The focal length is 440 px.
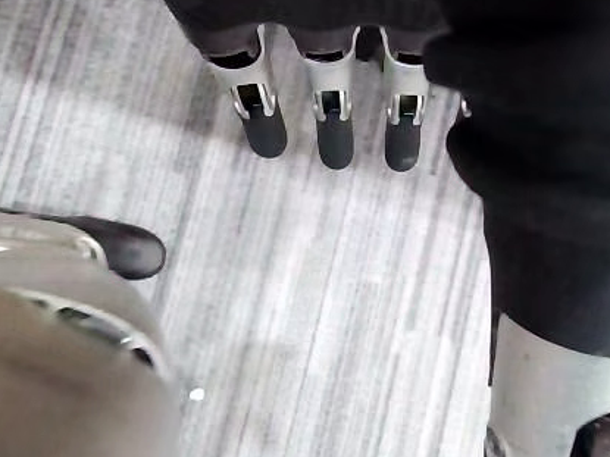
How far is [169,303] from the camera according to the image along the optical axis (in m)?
0.581

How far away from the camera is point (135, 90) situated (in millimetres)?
590

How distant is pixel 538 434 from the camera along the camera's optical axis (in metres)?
0.073

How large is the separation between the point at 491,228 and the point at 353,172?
21.60 inches

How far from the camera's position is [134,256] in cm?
55.1

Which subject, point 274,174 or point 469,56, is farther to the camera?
point 274,174

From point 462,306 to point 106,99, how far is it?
1.729ft

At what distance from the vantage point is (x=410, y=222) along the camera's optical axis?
620 mm

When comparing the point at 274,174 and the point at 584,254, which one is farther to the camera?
the point at 274,174

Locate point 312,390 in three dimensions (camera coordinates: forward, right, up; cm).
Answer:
(59.1, 1.0, -21.9)

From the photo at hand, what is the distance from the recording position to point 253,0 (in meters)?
0.092

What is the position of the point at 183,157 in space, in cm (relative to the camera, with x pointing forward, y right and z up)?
(59.3, -14.6, 8.4)

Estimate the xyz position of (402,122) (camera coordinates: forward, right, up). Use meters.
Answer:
(0.178, 0.039, 0.042)

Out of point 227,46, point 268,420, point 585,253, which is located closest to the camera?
point 585,253

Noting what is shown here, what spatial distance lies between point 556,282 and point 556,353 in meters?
0.013

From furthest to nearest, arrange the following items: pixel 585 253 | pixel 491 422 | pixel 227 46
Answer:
pixel 227 46 → pixel 491 422 → pixel 585 253

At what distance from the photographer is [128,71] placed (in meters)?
0.590

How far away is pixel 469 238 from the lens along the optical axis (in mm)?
627

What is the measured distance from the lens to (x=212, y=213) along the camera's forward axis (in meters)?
0.594

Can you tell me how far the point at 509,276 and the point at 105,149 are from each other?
1.909 ft

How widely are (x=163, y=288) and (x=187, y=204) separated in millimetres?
108

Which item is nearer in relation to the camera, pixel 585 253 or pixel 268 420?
pixel 585 253

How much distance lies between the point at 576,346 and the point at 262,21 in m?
0.088
